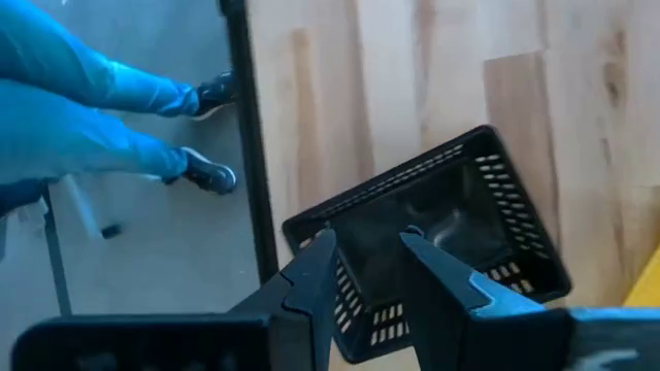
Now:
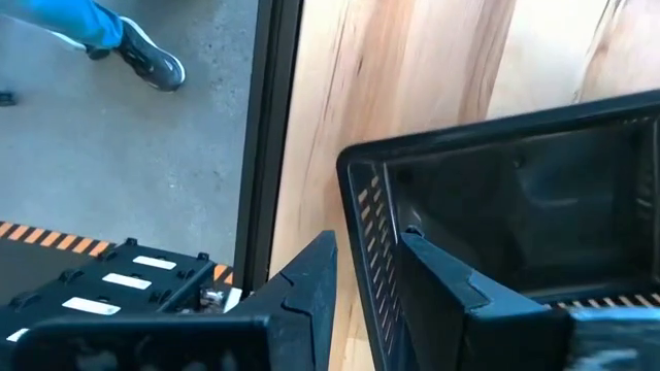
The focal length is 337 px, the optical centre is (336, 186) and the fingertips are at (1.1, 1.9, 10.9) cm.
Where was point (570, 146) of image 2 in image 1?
[424, 189]
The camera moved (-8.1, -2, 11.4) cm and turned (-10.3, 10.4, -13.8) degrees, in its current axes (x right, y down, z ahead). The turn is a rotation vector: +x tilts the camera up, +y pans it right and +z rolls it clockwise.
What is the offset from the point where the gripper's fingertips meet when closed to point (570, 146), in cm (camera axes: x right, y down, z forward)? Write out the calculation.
In image 1: (424, 189)
Lens distortion: small
Corrected for the turn = (424, 189) rotated by (10.3, -10.4, 13.8) degrees = (366, 142)
Parallax in x = 366 - 570 = -204 px
Pixels from centre = 366 - 336 = 30 px
Depth = (focal length × move right - pixels from centre × move ahead) / parallax = (337 × (-8.1) - 30 × 11.4) / (-204) = (-2729.7 - 342) / (-204) = -3071.7 / (-204) = 15.1 cm
Right of the camera = (x - centre x) × depth / focal length = (570 - 336) × 15.1 / 337 = 10.5 cm
Down from the camera = (y - centre y) × depth / focal length = (146 - 186) × 15.1 / 337 = -1.8 cm
Offset = (right, down, depth) - fingertips = (10.5, -1.8, 15.1) - (1.1, 1.9, 10.9) = (9.4, -3.7, 4.2) cm
Between the fingers? no
